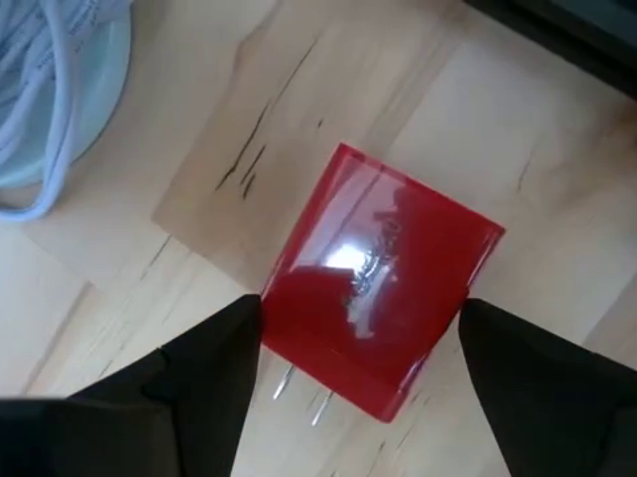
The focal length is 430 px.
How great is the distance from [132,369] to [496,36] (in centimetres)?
13.0

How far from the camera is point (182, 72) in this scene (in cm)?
14.3

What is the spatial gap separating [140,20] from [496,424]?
159 millimetres

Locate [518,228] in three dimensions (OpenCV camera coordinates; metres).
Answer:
(0.060, -0.003, 0.128)

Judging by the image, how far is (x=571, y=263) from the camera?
126mm

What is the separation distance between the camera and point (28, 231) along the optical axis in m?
0.155

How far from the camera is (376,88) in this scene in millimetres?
133

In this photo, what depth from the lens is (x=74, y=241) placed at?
0.499 feet

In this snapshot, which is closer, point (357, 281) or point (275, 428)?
point (357, 281)

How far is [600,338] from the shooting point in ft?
0.412

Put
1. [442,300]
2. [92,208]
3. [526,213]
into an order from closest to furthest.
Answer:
[442,300], [526,213], [92,208]

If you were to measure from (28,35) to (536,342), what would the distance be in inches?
5.41

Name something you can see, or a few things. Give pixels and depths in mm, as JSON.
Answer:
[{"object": "red block", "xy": [381, 286], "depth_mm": 105}]

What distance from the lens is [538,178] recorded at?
127 mm

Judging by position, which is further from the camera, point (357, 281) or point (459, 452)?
point (459, 452)

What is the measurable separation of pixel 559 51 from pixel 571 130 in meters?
0.023

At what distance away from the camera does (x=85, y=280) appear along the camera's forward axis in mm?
152

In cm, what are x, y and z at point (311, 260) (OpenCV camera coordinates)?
(-0.2, 0.6, 10.8)
